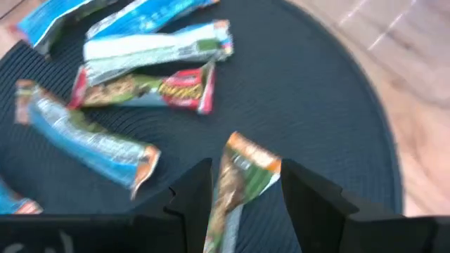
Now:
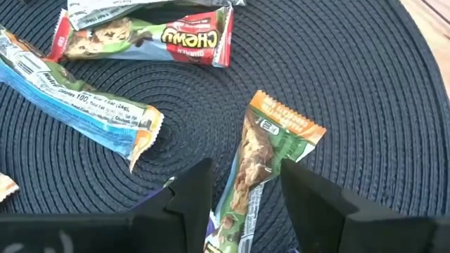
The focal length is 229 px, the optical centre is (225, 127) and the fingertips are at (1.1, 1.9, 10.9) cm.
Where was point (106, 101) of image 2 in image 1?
[115, 141]
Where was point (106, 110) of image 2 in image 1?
[114, 148]
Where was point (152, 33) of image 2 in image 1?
[150, 87]
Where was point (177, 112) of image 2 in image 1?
[171, 148]
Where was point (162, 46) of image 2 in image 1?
[158, 97]
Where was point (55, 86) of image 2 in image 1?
[75, 130]
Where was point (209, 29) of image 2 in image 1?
[196, 83]
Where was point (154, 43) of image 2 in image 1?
[152, 95]
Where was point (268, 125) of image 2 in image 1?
[241, 160]
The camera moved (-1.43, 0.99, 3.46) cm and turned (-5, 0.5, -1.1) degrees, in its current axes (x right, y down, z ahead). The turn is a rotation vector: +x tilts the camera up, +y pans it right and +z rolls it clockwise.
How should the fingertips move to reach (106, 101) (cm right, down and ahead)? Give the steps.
Match in image 1: (115, 141)
Lens distortion: small
With the camera's turn undone = (115, 141) rotated by (5, -0.5, 1.1) degrees = (113, 119)
Shift in y = 119 - 101 = 18 px
Pixels from centre = 119 - 127 = -8 px
Depth = (focal length * move down - pixels from centre * move ahead) / shift = (229 * 0.99 - (-8) * 3.46) / 18 = (226.71 - (-27.68)) / 18 = 254.39 / 18 = 14.1 cm
Right of the camera = (x - centre x) * depth / focal length = (106 - 225) * 14.1 / 229 = -7.3 cm
Down from the camera = (y - centre y) * depth / focal length = (101 - 127) * 14.1 / 229 = -1.6 cm
From the fingertips = (right, down, depth) - fingertips = (-7.3, -1.6, 14.1) - (1.1, 1.9, 10.9) = (-8.4, -3.5, 3.2) cm
If I closed now, would that point be between the fingertips? no
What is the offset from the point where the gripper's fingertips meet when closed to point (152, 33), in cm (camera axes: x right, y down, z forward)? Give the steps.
Match in image 1: (150, 87)
Lens distortion: small
With the camera's turn undone = (150, 87) rotated by (5, -0.5, 1.1) degrees = (147, 64)
Shift in y = 64 - 33 = 31 px
Pixels from centre = 64 - 127 = -63 px
Depth = (focal length * move down - pixels from centre * move ahead) / shift = (229 * 0.99 - (-63) * 3.46) / 31 = (226.71 - (-217.98)) / 31 = 444.69 / 31 = 14.3 cm
Right of the camera = (x - centre x) * depth / focal length = (152 - 225) * 14.3 / 229 = -4.6 cm
Down from the camera = (y - centre y) * depth / focal length = (33 - 127) * 14.3 / 229 = -5.9 cm
From the fingertips = (right, down, depth) - fingertips = (-4.6, -5.9, 14.3) - (1.1, 1.9, 10.9) = (-5.7, -7.8, 3.4) cm
If I closed now, would that point be between the fingertips? no
